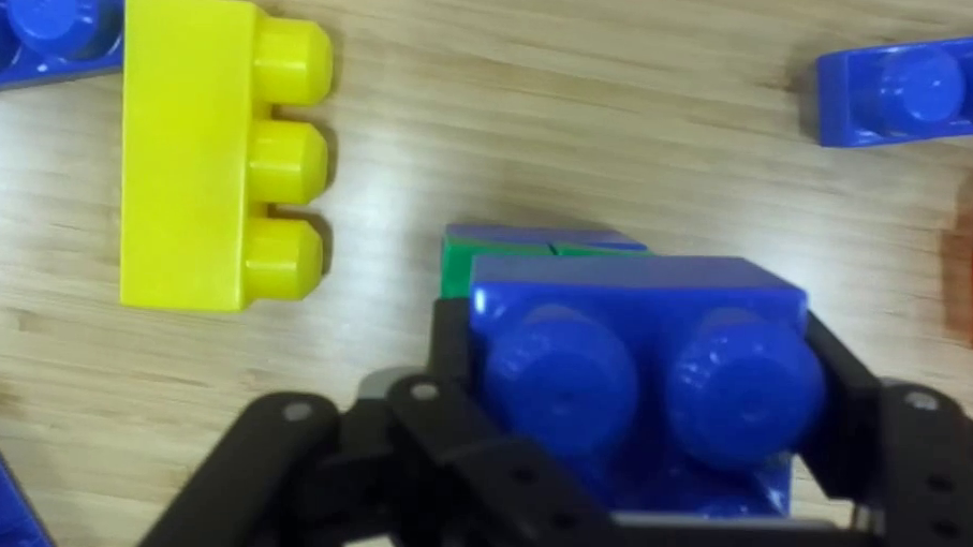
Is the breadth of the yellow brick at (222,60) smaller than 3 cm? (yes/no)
no
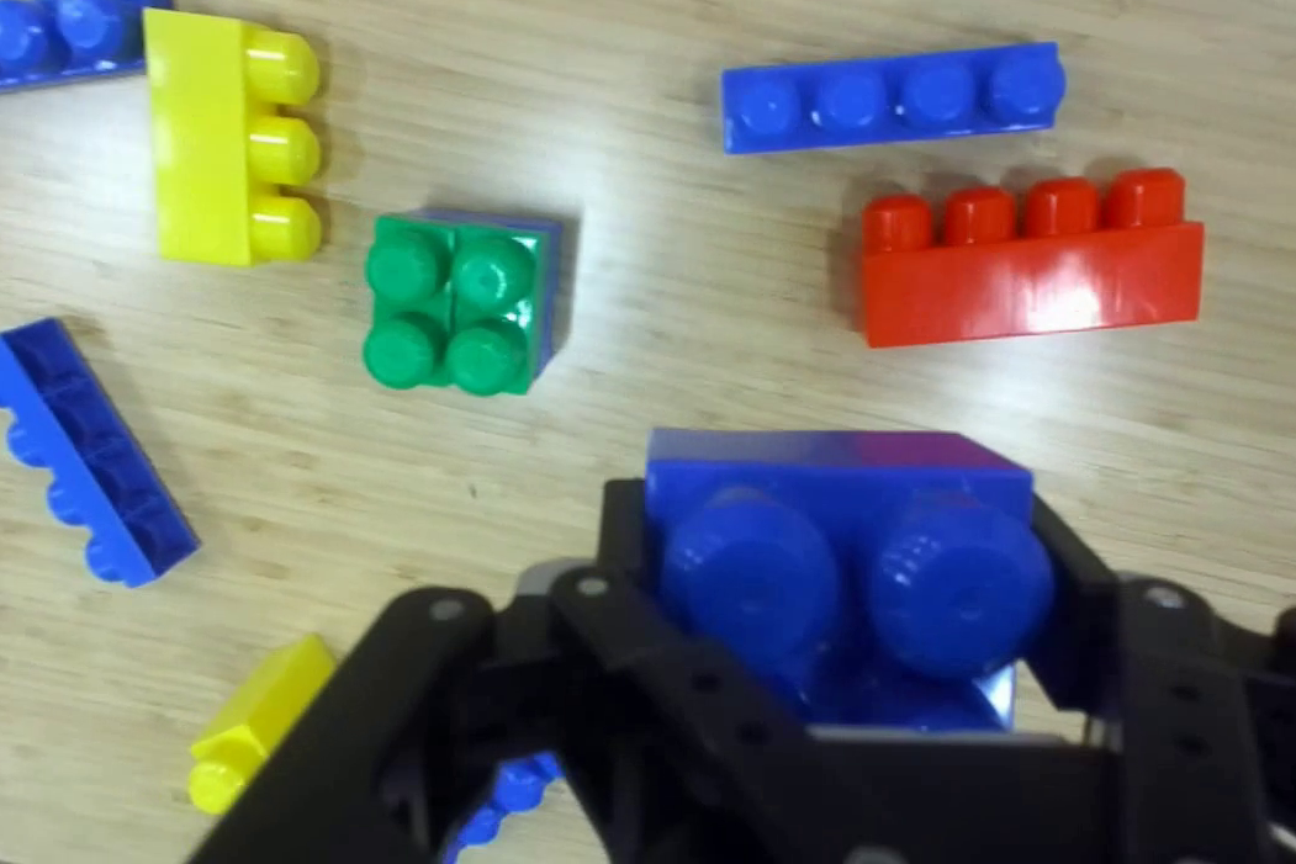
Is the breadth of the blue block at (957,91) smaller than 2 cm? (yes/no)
no
